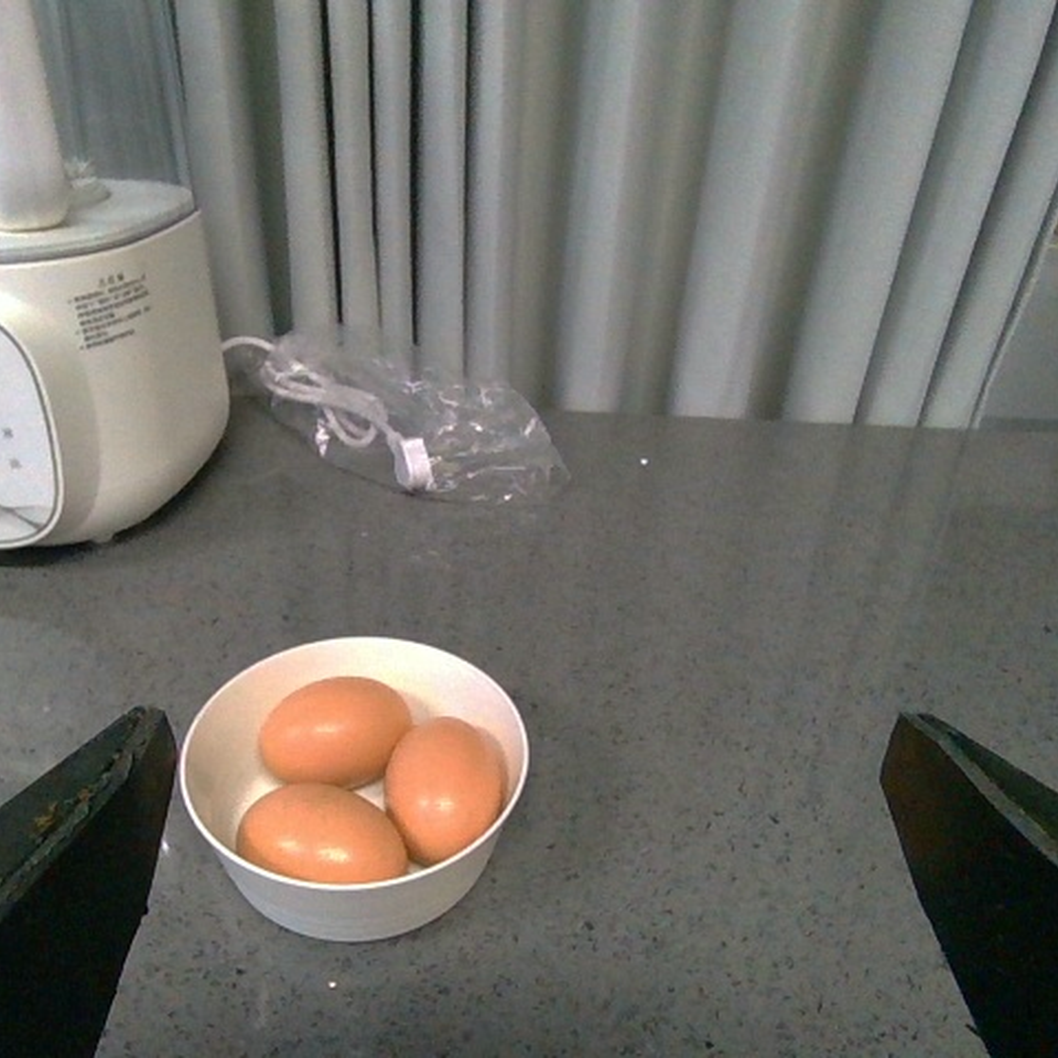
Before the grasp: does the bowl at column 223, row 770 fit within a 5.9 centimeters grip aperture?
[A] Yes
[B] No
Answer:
B
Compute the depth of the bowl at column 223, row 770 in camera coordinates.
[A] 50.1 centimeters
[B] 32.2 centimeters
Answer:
B
